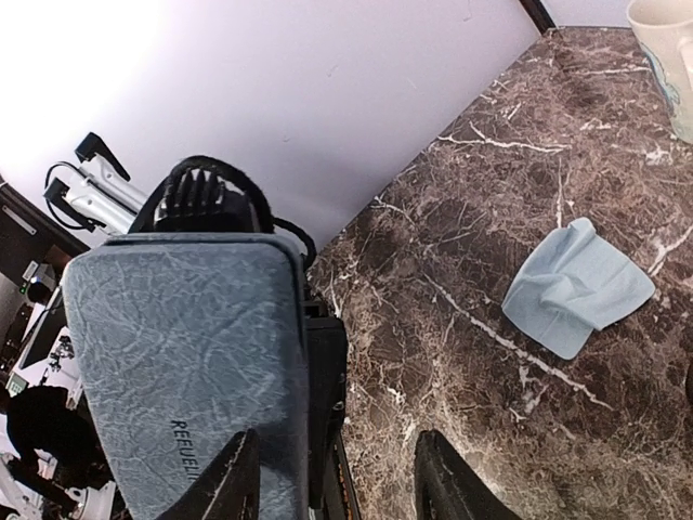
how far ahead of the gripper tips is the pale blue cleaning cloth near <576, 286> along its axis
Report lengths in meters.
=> 0.17
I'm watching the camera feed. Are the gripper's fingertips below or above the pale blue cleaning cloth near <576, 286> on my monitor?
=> below
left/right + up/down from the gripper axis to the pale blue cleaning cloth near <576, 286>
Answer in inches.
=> 8 right / 2 down
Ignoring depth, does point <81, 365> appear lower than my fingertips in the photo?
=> no
